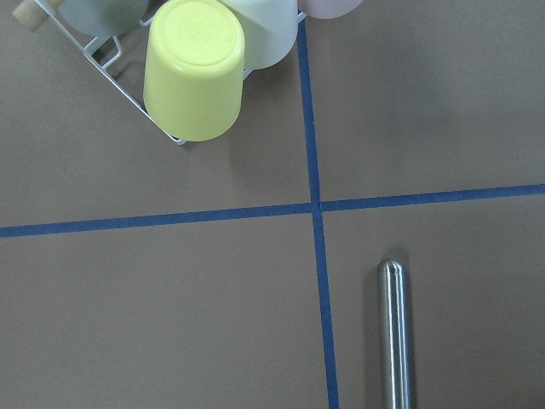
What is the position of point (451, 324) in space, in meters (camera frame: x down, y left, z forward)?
(0.113, -0.173, 0.382)

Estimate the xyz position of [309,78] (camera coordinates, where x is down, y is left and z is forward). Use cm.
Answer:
(-12.8, -3.7, 39.6)

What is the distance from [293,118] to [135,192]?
0.171m

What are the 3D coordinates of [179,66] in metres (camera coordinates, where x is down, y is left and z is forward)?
(-0.083, 0.055, 0.233)

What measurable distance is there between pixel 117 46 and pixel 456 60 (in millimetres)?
337

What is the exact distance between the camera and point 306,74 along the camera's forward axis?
1.300 feet

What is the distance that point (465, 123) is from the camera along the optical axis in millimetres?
394

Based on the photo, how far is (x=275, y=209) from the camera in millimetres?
388

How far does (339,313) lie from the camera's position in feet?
1.253

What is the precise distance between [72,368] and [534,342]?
1.460ft

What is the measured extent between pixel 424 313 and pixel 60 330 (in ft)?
1.149

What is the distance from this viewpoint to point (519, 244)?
1.270 ft

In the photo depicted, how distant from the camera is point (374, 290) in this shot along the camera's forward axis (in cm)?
38.3

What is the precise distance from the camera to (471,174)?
391 mm

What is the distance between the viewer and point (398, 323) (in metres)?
0.367

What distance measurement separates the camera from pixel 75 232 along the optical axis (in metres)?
0.385

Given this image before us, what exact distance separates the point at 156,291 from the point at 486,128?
1.191 feet

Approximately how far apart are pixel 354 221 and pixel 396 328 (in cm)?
10.6
